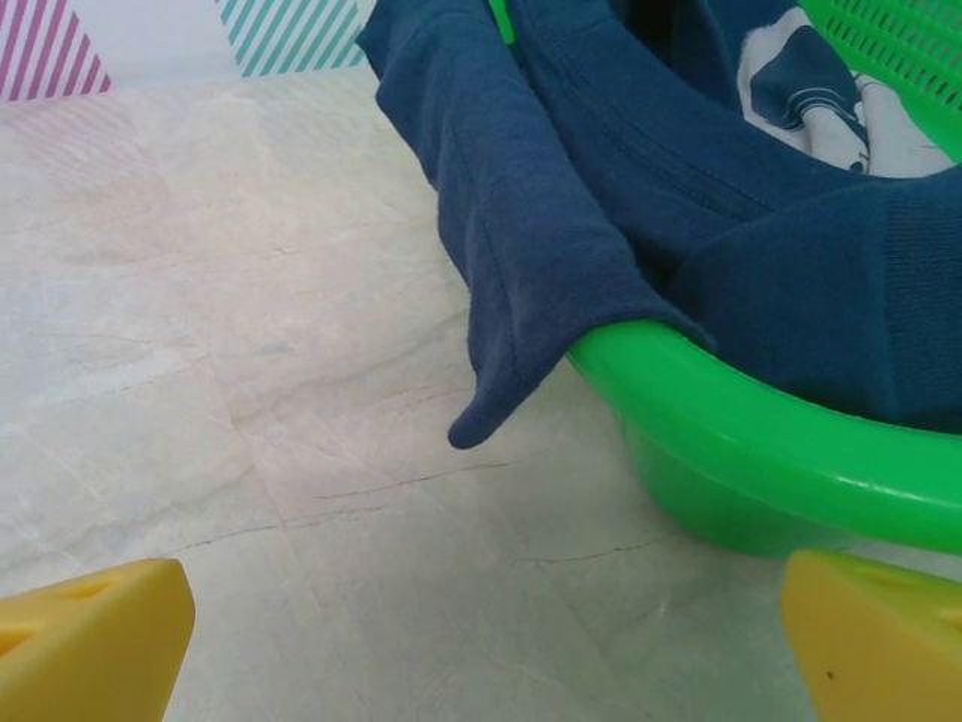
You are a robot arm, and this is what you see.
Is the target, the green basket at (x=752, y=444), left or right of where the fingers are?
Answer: right
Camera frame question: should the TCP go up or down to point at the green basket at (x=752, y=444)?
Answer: up
